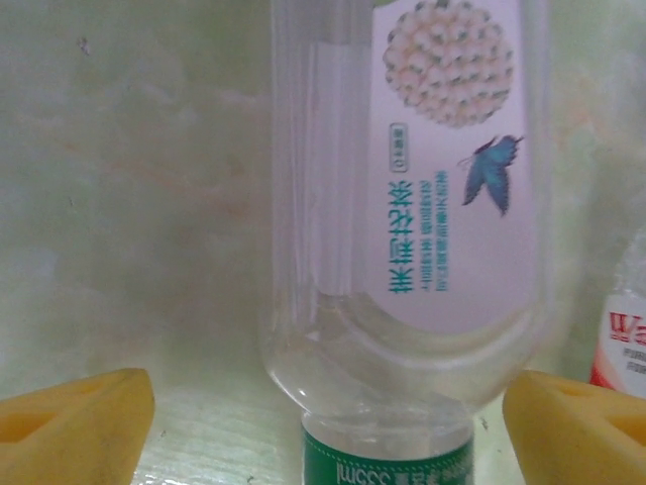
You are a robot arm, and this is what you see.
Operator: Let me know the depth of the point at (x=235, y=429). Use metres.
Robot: 0.114 meters
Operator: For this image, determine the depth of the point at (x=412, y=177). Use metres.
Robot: 0.065 meters
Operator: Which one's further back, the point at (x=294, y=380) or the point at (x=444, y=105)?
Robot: the point at (x=294, y=380)
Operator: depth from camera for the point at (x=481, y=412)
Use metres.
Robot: 0.133 meters
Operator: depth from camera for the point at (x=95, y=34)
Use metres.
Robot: 0.107 meters
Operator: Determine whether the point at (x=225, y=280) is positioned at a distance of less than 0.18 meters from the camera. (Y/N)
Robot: Y
